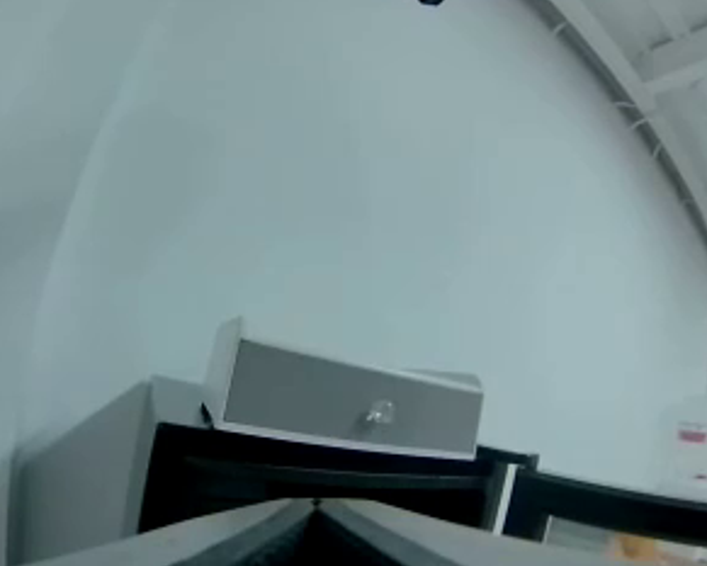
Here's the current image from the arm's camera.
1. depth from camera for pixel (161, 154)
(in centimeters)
Approx. 50.9 centimeters
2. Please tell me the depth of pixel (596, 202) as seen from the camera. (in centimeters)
Approx. 125.3 centimeters
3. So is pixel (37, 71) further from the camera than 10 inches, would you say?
Yes
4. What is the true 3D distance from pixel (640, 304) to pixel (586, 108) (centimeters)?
Approx. 86.4 centimeters
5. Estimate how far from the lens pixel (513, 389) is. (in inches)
Approx. 36.6 inches
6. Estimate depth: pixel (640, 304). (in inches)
Approx. 57.4 inches
